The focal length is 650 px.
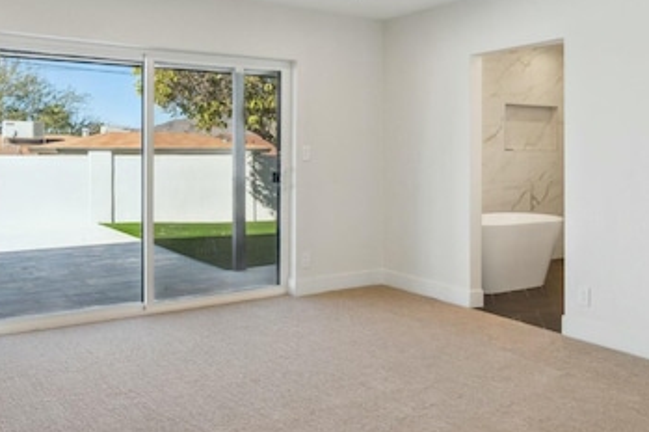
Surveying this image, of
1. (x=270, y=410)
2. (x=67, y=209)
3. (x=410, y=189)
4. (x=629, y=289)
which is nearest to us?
(x=270, y=410)

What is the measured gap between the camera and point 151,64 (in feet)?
16.0

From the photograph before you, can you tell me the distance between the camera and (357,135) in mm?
5848

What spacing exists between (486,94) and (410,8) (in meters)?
1.60

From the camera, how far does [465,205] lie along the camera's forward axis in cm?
516

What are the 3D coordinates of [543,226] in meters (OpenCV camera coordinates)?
(1.94, 0.08, 5.73)

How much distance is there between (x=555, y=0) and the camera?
14.0 ft

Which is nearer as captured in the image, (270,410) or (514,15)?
(270,410)

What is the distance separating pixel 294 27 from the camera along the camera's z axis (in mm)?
5379

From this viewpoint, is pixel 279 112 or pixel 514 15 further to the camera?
pixel 279 112

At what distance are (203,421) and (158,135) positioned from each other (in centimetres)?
256

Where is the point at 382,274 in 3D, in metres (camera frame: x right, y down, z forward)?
(0.54, 0.53, 6.06)

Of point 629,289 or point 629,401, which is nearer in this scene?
point 629,401

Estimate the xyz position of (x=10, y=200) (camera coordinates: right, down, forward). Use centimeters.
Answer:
(-217, -12, 450)

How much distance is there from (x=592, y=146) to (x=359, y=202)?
228 cm

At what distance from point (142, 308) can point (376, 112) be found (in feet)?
8.76

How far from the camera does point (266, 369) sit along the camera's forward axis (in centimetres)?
371

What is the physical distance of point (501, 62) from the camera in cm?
655

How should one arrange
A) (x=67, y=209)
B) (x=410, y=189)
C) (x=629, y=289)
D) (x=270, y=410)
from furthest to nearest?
1. (x=410, y=189)
2. (x=67, y=209)
3. (x=629, y=289)
4. (x=270, y=410)

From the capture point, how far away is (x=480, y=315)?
490 cm

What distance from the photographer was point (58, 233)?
4.74 metres

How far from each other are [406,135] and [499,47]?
1.27 m

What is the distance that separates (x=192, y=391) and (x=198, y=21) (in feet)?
9.41
